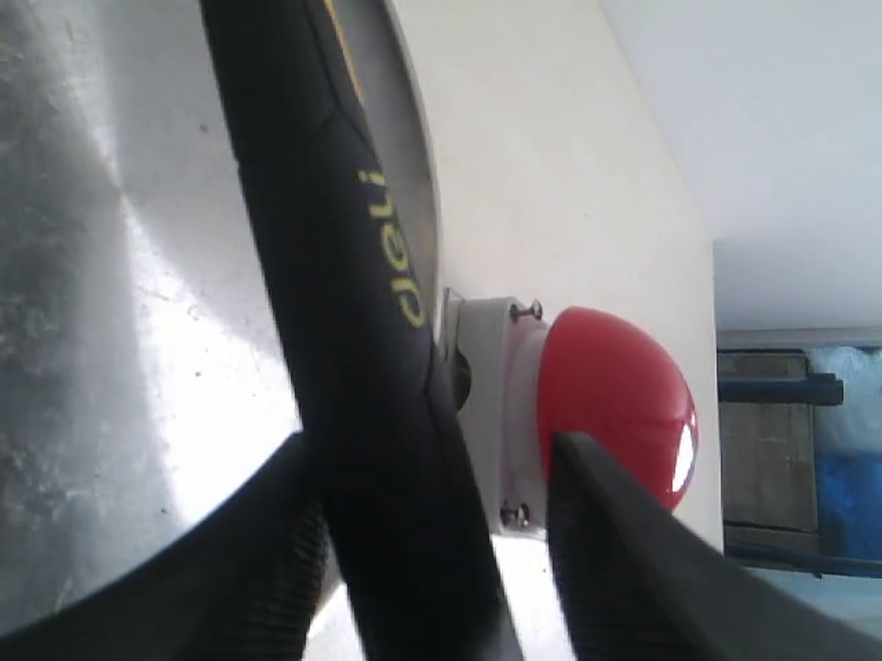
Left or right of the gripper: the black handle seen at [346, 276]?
left

